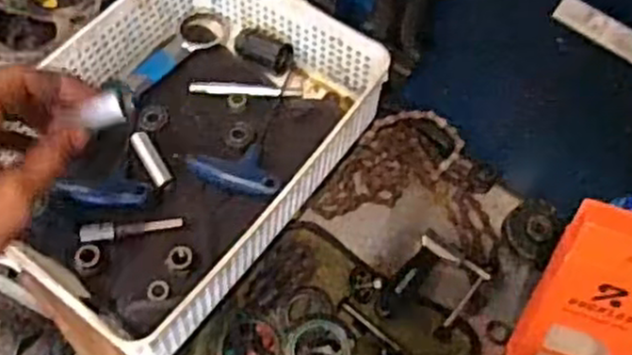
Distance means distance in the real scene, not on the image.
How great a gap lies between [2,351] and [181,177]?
208mm

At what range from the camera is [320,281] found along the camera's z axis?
0.66m

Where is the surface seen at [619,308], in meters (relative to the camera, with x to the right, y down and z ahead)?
(0.210, 0.090, 0.535)

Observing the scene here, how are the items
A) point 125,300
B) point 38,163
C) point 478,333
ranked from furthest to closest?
point 478,333
point 125,300
point 38,163

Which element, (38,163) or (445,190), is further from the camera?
(445,190)

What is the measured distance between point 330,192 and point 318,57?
0.13m

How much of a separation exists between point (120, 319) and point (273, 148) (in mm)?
199

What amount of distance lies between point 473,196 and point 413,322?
134 millimetres

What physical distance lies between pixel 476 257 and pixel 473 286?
1.07 inches

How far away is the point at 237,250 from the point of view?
0.57 metres

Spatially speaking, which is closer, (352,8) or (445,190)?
(352,8)

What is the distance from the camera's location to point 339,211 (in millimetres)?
689

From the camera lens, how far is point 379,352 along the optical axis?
2.066 ft

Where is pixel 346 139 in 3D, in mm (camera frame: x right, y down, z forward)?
(26, -33, 658)

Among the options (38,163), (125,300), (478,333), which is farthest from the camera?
(478,333)

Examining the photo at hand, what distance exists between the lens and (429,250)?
2.216 feet

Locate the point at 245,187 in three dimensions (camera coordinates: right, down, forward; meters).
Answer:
(-0.061, 0.009, 0.640)

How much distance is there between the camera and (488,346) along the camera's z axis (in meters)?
0.65

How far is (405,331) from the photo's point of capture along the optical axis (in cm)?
64.0

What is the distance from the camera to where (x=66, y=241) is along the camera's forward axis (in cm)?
61.0

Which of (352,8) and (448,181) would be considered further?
(448,181)

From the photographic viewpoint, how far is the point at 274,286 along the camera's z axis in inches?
25.41

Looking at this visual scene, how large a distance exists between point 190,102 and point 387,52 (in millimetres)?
191
